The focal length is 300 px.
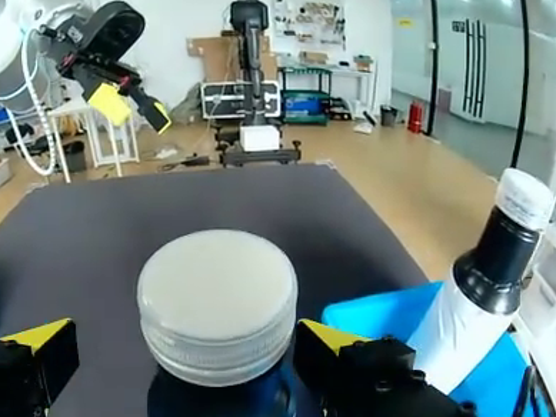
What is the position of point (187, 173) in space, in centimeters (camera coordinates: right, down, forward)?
(-18.1, -7.3, 59.4)

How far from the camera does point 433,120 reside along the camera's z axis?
3.750 m

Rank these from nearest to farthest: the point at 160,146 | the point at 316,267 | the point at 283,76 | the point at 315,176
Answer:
the point at 316,267
the point at 315,176
the point at 160,146
the point at 283,76

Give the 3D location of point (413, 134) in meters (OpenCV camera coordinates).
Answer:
(1.955, -1.009, 3.870)

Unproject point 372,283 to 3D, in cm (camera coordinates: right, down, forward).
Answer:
(12.0, 8.9, 35.5)

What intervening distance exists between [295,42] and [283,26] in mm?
280

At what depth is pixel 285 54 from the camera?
3942 millimetres

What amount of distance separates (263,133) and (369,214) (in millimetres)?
2019

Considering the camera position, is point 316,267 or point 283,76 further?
point 283,76

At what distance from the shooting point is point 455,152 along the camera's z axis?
344.6 cm

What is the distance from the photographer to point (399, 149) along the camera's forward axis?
3.290m

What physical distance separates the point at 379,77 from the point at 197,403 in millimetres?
5191

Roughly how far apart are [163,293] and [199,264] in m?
0.012

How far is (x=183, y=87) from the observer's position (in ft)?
12.461

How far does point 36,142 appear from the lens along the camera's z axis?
1.997 metres

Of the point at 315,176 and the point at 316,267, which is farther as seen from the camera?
the point at 315,176

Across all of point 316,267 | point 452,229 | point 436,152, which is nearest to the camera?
point 316,267

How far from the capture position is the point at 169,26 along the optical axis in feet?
10.930

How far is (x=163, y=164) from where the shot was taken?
2.566 m

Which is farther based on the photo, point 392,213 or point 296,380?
point 392,213

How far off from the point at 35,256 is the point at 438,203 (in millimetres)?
2568

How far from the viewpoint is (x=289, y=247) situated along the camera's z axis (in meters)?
0.406

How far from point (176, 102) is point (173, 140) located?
105.6 cm
